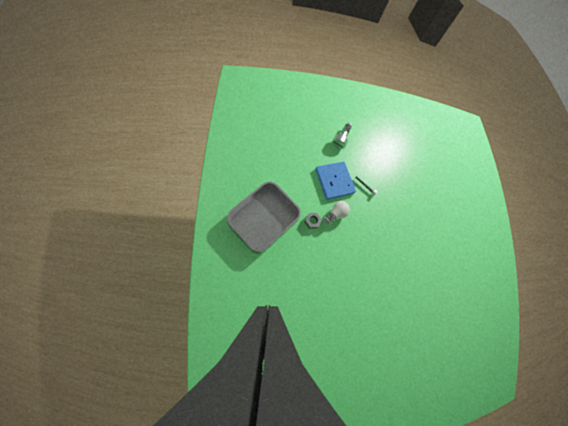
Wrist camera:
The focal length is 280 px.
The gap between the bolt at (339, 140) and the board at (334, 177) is 29 mm.
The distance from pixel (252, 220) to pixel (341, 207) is 154 mm.
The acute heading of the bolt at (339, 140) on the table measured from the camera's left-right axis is 61°.
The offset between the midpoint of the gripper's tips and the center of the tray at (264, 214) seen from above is 146 mm.
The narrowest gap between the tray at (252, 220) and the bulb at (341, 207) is 43 mm.
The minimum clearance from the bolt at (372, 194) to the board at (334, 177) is 9 mm.
